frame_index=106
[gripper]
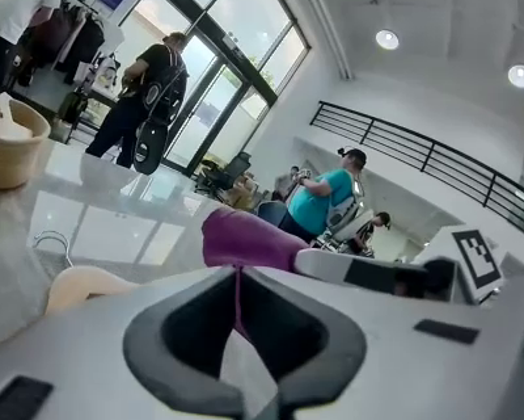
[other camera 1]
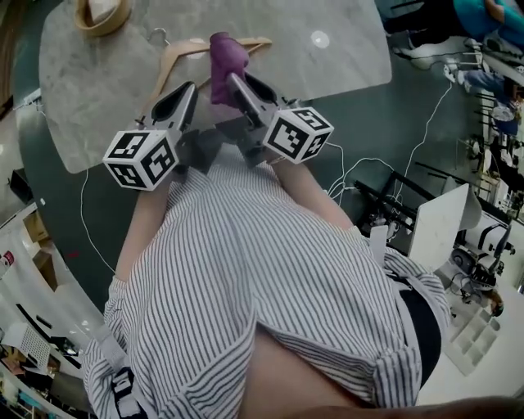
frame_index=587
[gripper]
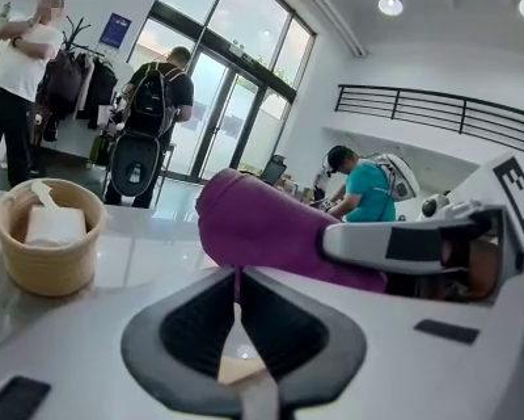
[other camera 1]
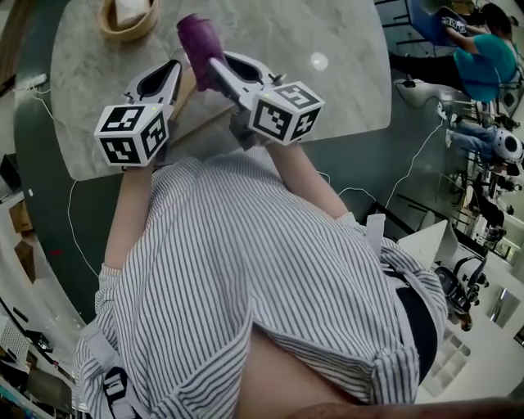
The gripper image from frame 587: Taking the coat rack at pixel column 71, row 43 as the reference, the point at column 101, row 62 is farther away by 0.51 metres.
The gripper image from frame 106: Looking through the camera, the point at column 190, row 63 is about 2.66 metres away.
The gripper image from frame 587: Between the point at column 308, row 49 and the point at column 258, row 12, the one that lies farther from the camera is the point at column 308, row 49.
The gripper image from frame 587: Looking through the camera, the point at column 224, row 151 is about 3.74 metres away.
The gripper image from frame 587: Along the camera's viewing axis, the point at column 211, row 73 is 2.87 metres out.
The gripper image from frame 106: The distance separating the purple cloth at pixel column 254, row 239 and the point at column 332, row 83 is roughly 6.37 metres.
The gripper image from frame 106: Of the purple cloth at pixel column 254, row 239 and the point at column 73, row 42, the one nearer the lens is the purple cloth at pixel column 254, row 239.
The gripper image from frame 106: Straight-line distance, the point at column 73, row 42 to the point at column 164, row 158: 2.42 metres.
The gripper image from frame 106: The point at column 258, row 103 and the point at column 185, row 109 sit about 1.78 metres from each other.
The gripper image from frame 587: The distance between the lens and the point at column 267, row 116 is 3.98 metres.
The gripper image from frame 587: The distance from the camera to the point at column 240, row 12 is 2.55 metres.
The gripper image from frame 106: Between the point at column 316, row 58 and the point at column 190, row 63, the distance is 3.30 metres.
